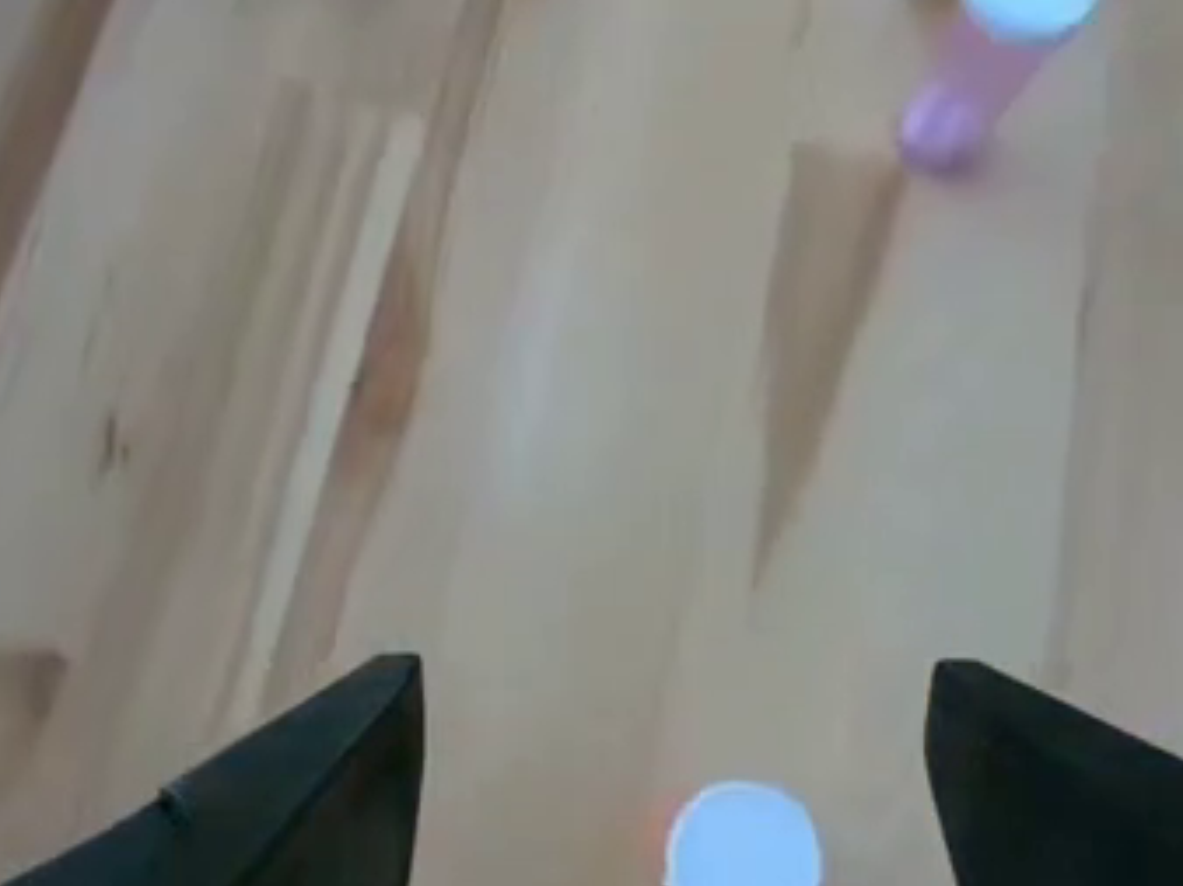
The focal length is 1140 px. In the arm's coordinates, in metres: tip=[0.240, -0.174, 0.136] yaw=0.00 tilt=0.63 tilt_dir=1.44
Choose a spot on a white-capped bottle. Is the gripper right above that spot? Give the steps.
White-capped bottle: at (743, 859)
Where the gripper would land: (580, 786)
Offset right in the picture ≈ 0.022 m
Offset up in the picture ≈ -0.015 m
Picture right, in the arm's axes = (cos(yaw), sin(yaw)) = (cos(0.00), sin(0.00)) = (1.000, 0.000)
Picture up, in the arm's axes = (-sin(yaw), cos(yaw)) = (0.000, 1.000)
Move = offset right * picture right + offset up * picture up = 0.022 * (1.000, 0.000) + (-0.015) * (0.000, 1.000) = (0.022, -0.015) m
New position = tip + move = (0.240, -0.174) + (0.022, -0.015) = (0.262, -0.189) m
Length of the move = sqrt(0.022^2 + (-0.015)^2) = 0.027 m
Lined up (within 0.02 m)? 0.027 >= 0.02, so no
